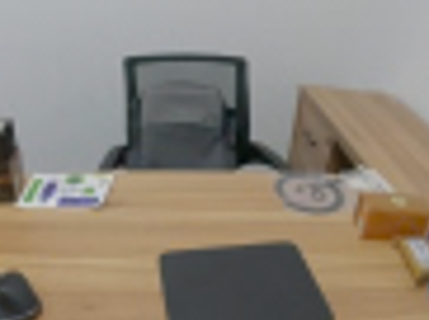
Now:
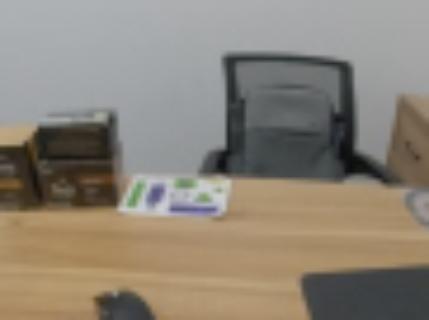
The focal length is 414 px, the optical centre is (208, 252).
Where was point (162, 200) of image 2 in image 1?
[54, 194]
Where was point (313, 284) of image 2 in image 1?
[169, 260]
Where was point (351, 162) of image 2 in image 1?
[245, 152]
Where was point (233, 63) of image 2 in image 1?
[133, 65]
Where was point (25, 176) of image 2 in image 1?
out of view
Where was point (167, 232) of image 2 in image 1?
[53, 222]
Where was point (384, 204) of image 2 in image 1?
[253, 189]
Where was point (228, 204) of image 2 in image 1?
[107, 196]
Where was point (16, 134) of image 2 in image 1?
out of view
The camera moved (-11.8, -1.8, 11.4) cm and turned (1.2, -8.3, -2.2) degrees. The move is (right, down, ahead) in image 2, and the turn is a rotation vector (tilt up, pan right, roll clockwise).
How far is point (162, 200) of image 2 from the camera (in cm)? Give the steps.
Same point in image 1: (54, 194)
Lens distortion: too large to triangulate
Estimated depth ~ 78.4 cm
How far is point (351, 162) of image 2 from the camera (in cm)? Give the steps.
Same point in image 1: (245, 152)
Lens distortion: too large to triangulate
Estimated depth ~ 127.8 cm
